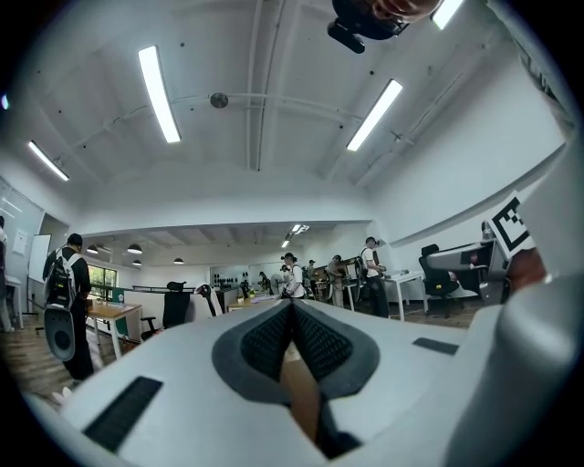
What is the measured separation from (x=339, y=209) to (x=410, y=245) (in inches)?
70.34

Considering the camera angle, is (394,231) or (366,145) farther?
(394,231)

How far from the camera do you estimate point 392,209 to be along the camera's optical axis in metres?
2.727

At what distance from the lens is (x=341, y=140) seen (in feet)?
7.588

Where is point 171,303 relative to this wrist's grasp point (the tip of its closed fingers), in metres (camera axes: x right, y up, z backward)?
(-1.779, -0.992, -1.396)

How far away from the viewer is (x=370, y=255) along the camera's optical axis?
2.475m

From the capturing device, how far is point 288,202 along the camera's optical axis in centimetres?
274.8

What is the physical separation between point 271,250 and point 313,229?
1999 mm

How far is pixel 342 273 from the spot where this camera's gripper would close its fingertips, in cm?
451.6

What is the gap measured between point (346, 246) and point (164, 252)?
7440 mm

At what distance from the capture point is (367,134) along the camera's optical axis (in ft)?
5.310

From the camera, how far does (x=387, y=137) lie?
6.824 ft

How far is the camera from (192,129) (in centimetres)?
178.1

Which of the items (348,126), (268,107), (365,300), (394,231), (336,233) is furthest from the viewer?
(336,233)

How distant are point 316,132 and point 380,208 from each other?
7.618 feet

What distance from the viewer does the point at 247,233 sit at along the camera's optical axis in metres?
5.317

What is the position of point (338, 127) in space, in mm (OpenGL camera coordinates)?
(877, 1945, -2092)

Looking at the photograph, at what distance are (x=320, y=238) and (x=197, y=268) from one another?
214.45 inches

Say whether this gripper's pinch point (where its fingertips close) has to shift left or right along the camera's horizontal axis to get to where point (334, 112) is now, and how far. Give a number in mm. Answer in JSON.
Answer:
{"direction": "right", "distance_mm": 707}

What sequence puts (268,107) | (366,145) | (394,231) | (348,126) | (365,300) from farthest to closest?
1. (365,300)
2. (394,231)
3. (366,145)
4. (348,126)
5. (268,107)

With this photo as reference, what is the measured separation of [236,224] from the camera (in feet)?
7.983

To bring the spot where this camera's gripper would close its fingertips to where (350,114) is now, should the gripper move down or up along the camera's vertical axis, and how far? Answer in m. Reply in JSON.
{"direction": "up", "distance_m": 1.722}

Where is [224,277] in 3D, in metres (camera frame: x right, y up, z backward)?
(-2.588, -1.767, -4.922)

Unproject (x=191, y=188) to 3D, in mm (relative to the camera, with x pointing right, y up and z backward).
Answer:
(-2023, 897, -2352)

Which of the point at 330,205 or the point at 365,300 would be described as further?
the point at 365,300

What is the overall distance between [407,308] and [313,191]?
3260 mm

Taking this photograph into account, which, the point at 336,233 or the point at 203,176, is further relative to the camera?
the point at 336,233
